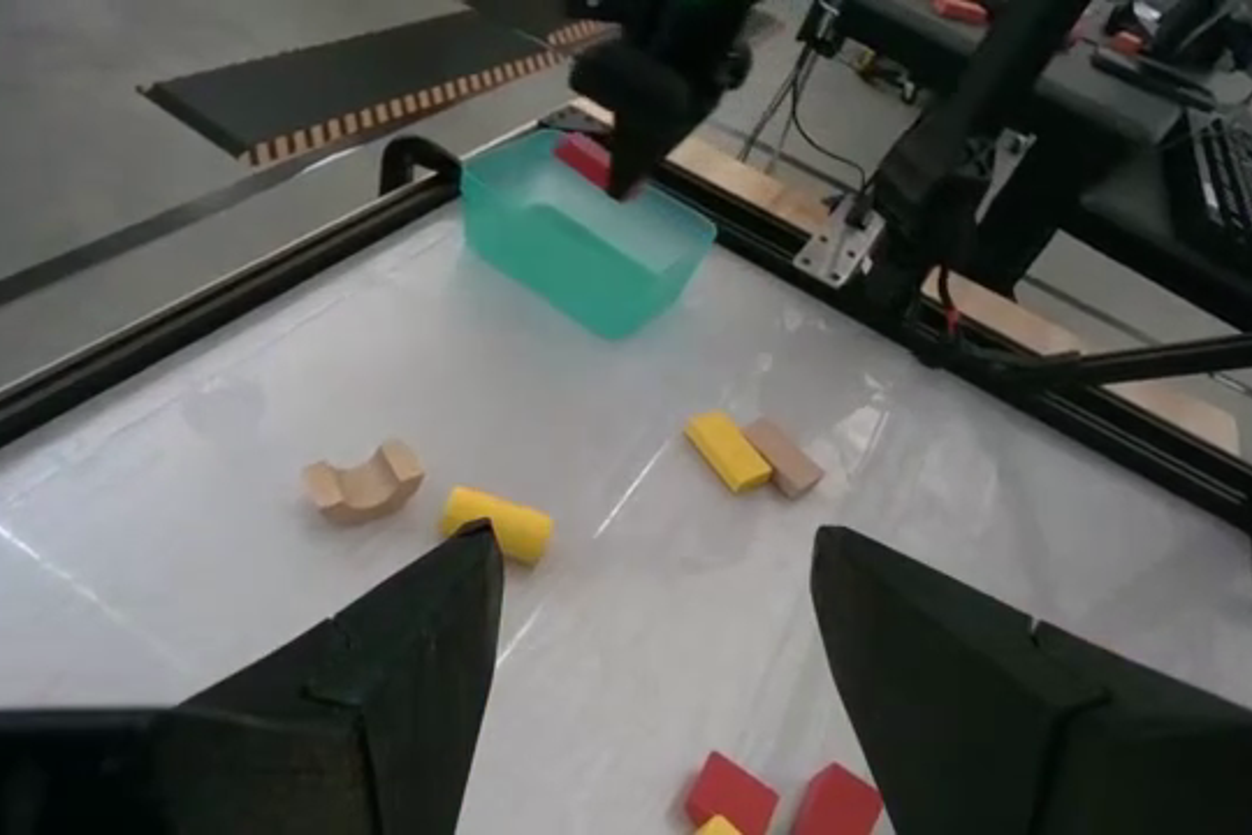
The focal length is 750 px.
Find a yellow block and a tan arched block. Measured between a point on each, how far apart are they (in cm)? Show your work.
Yellow block: pixel (520, 529), depth ≈ 41.6 cm
Tan arched block: pixel (365, 483), depth ≈ 42.8 cm
Difference across the image ≈ 9.3 cm
Depth difference = 42.8 − 41.6 = 1.2 cm
Distance = √(difference across the image² + depth difference²) = √(9.3² + 1.2²) = 9.4 cm
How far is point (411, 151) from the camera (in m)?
0.659
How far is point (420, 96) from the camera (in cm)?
244.2
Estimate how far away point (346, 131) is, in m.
2.215
